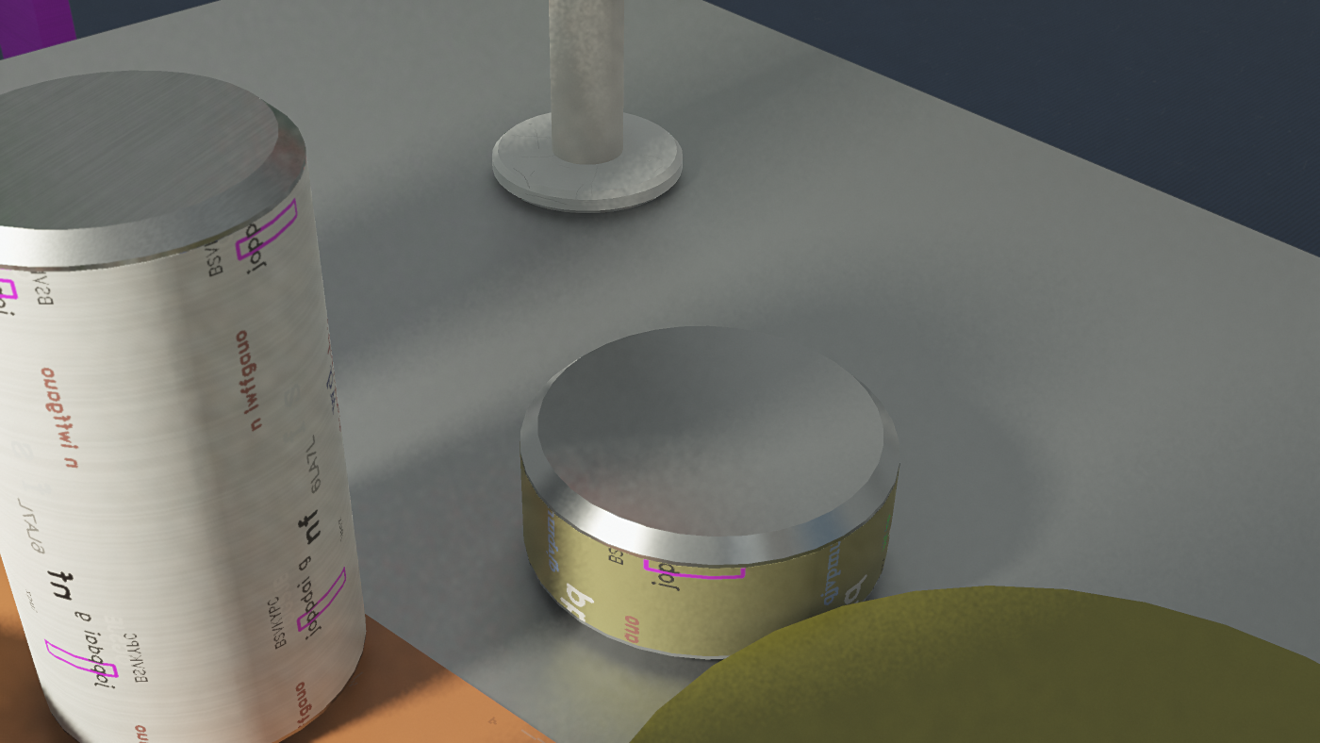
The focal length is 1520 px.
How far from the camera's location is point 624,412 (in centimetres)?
34.1

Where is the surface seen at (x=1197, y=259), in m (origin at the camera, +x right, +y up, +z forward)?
(0.166, 0.034, 0.469)

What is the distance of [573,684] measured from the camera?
32.1cm

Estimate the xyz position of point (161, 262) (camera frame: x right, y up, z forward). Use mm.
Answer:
(-77, 17, 234)

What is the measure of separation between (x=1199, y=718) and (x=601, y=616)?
12.3 centimetres

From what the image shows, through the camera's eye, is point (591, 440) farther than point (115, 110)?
Yes

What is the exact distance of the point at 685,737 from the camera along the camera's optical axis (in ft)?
0.957

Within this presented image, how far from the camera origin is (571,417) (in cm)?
33.9

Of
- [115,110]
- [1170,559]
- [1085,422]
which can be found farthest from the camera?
[1085,422]

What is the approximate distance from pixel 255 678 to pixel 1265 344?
0.294m

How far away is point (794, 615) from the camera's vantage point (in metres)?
0.320

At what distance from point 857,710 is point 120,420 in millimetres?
151

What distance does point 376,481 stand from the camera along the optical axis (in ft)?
1.228

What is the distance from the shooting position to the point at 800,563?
0.312m

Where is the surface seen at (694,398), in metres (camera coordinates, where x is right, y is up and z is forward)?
(0.008, -0.006, 0.346)

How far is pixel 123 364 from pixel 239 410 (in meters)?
0.022

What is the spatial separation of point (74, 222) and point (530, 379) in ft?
0.617

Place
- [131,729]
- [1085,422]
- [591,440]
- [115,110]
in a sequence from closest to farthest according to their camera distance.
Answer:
1. [115,110]
2. [131,729]
3. [591,440]
4. [1085,422]

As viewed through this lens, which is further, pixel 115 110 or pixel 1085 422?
pixel 1085 422

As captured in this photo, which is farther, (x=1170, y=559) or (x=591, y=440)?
(x=1170, y=559)

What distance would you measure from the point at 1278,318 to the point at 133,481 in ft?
1.082

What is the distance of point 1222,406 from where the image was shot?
0.407 m

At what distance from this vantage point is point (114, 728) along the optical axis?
29.0 cm
